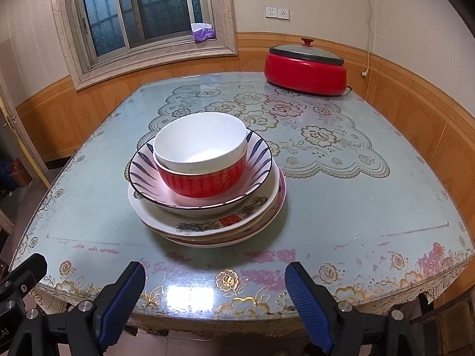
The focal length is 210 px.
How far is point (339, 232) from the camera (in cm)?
23.8
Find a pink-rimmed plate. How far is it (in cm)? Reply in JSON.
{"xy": [143, 175], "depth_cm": 24.8}
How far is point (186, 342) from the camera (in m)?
0.824
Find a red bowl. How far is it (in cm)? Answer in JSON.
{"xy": [193, 185], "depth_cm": 21.1}
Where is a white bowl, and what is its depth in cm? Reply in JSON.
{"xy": [206, 142], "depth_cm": 21.6}
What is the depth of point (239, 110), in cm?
49.2
